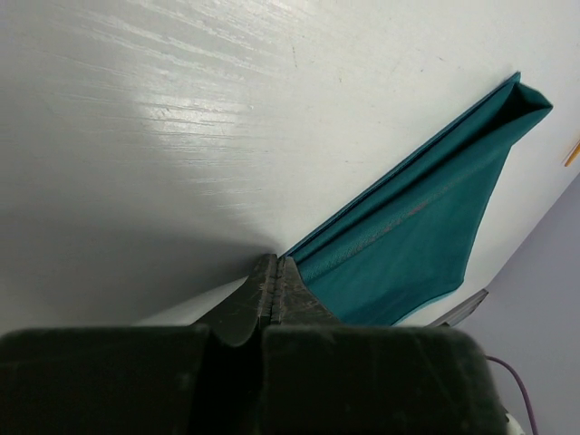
Figure out whether point <88, 48> or point <190, 271> is nearer the camera.
Answer: Checking point <190, 271> against point <88, 48>, the one with less depth is point <88, 48>.
So how far is point <28, 41> from point <268, 297>?
Answer: The distance from point <28, 41> to point <268, 297> is 7.4 cm.
Any idea how far point <190, 271> is from point <88, 48>?
Answer: The straight-line distance between point <190, 271> and point <88, 48> is 7.6 cm.
i need the depth for point <534, 377>
Answer: Seen from the camera, point <534, 377> lies at a depth of 73.2 cm.
depth of point <185, 114>
Answer: The camera depth at point <185, 114> is 8.8 cm.
how far away is point <268, 297> from the camera in this shot
Answer: The estimated depth of point <268, 297> from the camera is 9.7 cm.
Does point <198, 47> sit beyond the 20 cm mark from the camera?
Answer: no
From the camera, how far is point <28, 41>?
Answer: Along the camera's viewing axis, point <28, 41> is 6.1 cm out.
